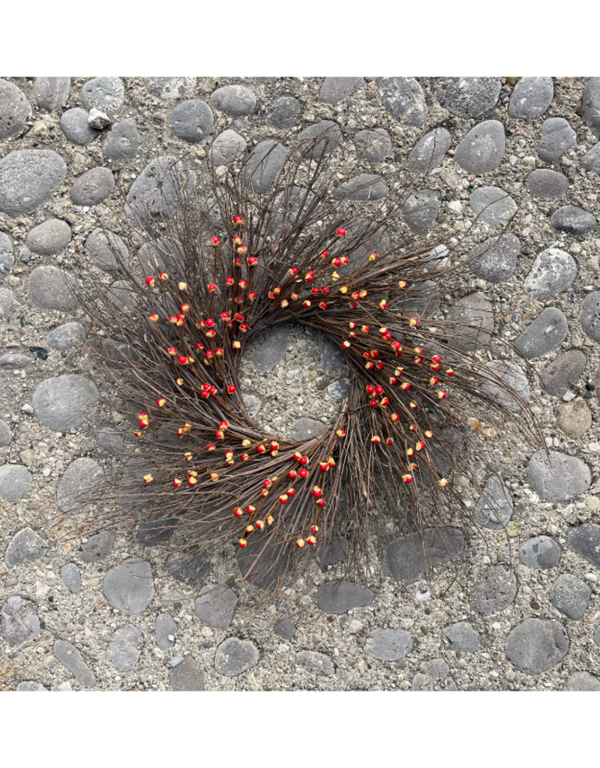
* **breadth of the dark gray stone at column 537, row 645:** 53 mm
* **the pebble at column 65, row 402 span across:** 53 mm
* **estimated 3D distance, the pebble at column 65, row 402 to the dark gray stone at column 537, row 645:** 520 mm
